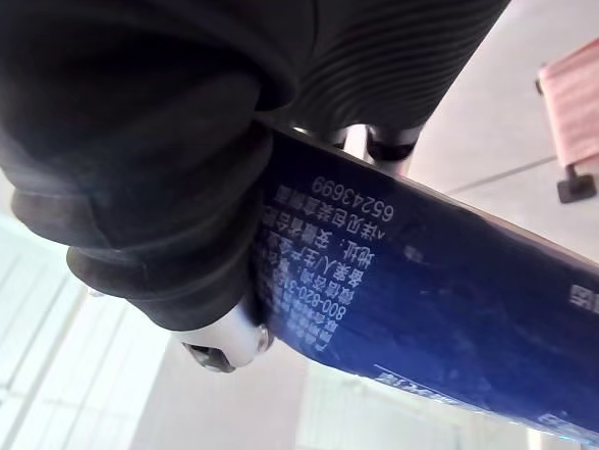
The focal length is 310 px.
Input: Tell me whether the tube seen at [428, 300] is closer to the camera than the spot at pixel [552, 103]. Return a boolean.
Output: True
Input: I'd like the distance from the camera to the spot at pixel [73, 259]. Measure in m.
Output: Around 0.068 m.
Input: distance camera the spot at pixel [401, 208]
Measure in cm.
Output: Around 9.1 cm.
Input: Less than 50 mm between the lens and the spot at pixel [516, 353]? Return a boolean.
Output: False
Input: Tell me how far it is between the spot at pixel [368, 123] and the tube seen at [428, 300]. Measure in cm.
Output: Around 6.0 cm.
